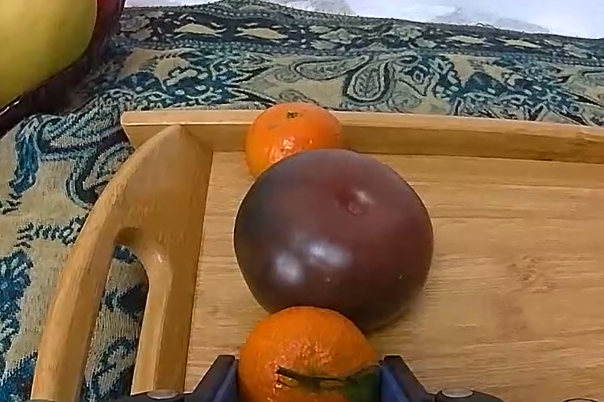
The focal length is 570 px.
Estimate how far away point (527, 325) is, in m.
0.198
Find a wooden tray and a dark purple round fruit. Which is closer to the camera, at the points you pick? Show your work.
Wooden tray: at (567, 281), depth: about 21.3 cm
Dark purple round fruit: at (329, 229), depth: about 16.9 cm
Depths: 16.9 < 21.3
Closer: dark purple round fruit
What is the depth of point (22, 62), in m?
0.270
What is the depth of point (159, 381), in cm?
16.7
